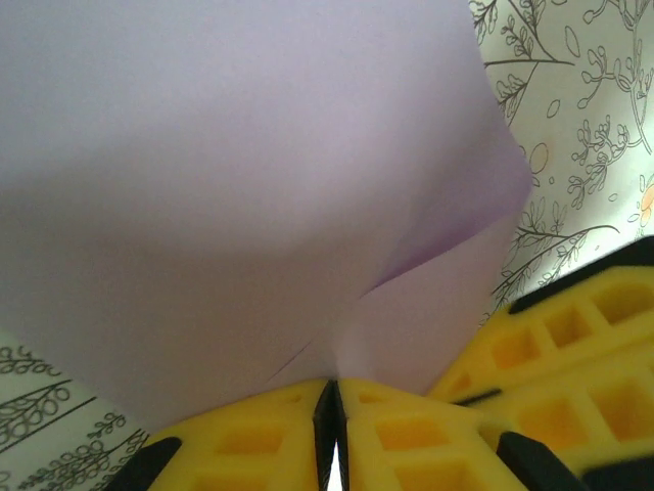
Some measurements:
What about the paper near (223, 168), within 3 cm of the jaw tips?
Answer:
no
